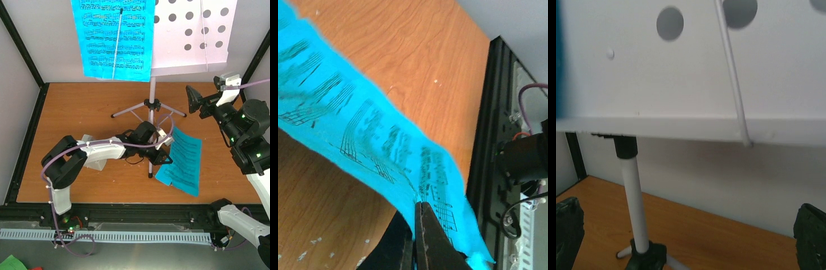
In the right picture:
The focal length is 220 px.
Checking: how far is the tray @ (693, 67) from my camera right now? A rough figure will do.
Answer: Estimated at 13 cm.
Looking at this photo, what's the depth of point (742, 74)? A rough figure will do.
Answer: 12 cm or so.
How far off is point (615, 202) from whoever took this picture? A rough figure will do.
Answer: It's about 78 cm away.
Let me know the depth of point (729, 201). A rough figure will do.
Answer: The camera is 69 cm from point (729, 201).
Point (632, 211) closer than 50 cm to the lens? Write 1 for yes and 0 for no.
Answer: 1
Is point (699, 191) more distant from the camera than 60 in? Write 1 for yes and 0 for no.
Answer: 0
